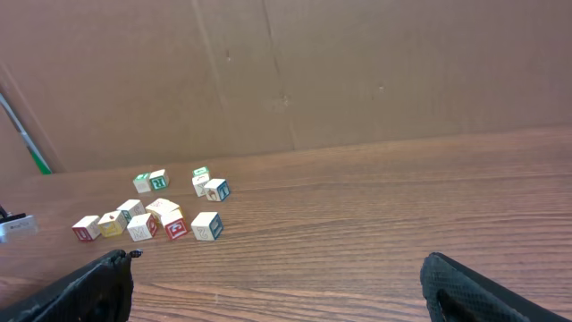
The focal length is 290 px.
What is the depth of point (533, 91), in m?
0.503
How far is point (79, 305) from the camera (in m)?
0.071
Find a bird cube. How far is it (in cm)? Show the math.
Pixel: (207, 227)
Opposite edges: (191, 226), (222, 226)
Size in pixels = 222 - 191 = 31 px
Real size: about 4.5 cm
Depth = focal length * real size / size in pixels = 290 * 4.5 / 31 = 42.1 cm
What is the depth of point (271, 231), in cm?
41.6
